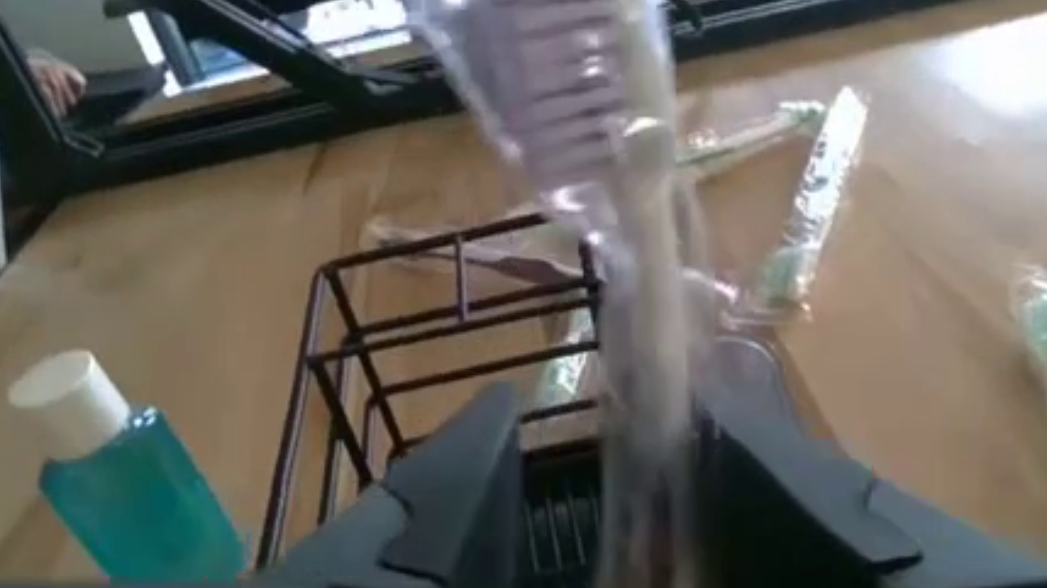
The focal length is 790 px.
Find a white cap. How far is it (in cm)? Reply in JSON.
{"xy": [67, 396], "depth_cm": 20.0}
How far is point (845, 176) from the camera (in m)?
0.38
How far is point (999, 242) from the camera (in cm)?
31.9
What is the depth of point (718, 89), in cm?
49.2
